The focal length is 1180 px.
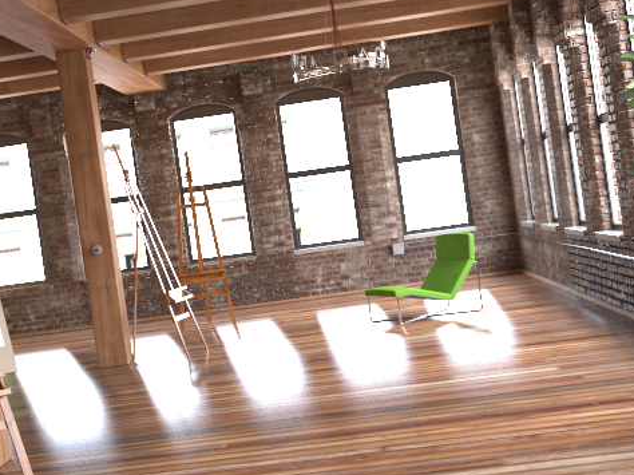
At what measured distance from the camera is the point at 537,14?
12.2 metres

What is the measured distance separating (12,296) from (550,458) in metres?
11.9

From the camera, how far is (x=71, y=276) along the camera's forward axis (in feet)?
53.1

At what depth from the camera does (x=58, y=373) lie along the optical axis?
37.2ft

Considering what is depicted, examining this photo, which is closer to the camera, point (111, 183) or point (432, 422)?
point (432, 422)

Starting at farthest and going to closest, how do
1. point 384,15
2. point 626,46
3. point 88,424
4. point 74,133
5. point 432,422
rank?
point 384,15 > point 74,133 > point 626,46 > point 88,424 > point 432,422

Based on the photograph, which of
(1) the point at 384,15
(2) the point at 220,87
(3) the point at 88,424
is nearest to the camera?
(3) the point at 88,424

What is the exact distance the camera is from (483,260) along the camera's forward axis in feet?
52.8

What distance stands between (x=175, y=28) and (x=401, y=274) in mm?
6034

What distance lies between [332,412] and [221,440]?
0.81 meters

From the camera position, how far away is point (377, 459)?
6.00 meters

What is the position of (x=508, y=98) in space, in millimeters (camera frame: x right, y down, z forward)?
(2458, -1794, 15516)

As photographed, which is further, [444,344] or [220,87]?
[220,87]

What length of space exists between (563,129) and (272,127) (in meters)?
4.77

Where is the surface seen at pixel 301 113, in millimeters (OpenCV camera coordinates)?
(-216, -1703, 16238)

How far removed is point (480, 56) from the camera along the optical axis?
52.4ft

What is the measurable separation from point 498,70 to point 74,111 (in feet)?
20.8

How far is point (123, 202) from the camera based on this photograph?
1630cm

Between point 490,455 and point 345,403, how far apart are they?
203 cm

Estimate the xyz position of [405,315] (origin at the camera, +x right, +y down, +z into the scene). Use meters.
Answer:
(0.92, 0.81, 12.57)

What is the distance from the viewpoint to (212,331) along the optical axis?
1355 centimetres

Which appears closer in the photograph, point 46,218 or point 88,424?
point 88,424

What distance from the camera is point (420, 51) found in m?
16.0
